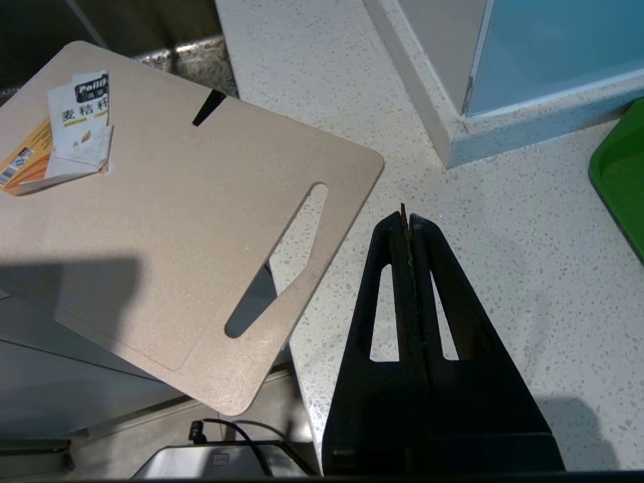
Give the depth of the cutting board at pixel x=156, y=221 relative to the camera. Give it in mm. Maybe 384 millimetres.
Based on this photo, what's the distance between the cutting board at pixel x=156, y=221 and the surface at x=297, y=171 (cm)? 12.7 centimetres or so.
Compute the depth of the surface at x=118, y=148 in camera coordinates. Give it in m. 0.424 metres or so.
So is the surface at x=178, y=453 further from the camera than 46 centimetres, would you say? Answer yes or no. yes
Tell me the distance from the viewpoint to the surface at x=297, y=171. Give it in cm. Estimated at 38.6 centimetres.
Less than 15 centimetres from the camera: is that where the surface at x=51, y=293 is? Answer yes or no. no
